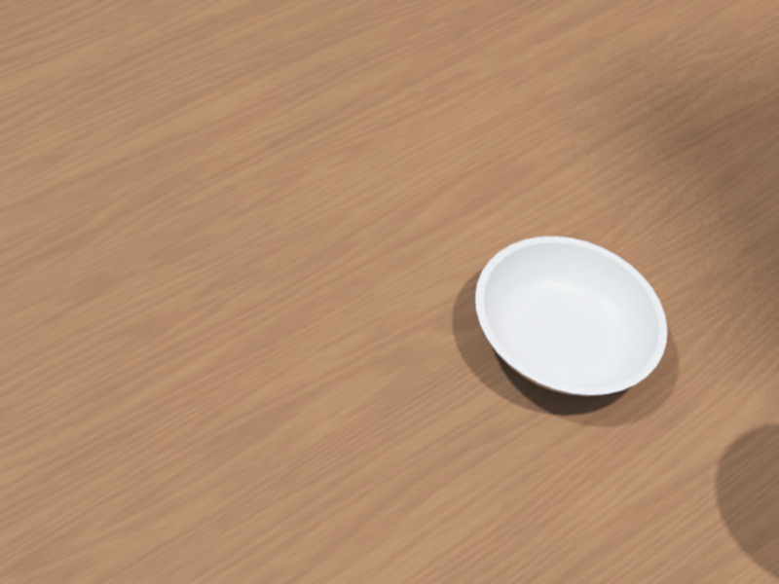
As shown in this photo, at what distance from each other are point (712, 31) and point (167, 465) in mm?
369

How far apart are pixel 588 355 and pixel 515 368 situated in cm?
4.2

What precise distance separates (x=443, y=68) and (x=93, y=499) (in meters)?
0.276

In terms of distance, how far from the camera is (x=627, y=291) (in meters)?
0.644

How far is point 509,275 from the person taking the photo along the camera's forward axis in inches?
25.19

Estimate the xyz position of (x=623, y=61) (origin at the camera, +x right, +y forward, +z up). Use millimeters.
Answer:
(111, 750, 109)

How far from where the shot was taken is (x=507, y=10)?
0.758m

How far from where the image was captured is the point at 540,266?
25.47 inches

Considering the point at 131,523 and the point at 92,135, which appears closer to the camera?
the point at 131,523

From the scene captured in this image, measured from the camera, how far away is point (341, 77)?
70.8 cm

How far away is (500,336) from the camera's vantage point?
24.58 inches

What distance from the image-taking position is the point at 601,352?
633 mm

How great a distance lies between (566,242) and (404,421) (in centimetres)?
10.7

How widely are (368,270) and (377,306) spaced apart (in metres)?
0.018

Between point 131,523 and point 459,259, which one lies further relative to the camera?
point 459,259

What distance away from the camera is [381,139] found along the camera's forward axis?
689 millimetres

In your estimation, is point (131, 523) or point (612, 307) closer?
point (131, 523)

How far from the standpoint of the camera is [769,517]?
603 millimetres

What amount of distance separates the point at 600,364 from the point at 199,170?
0.603ft

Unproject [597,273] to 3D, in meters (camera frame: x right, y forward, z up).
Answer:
(0.085, 0.649, 0.007)

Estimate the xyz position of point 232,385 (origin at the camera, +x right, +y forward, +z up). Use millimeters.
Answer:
(-59, 595, -35)
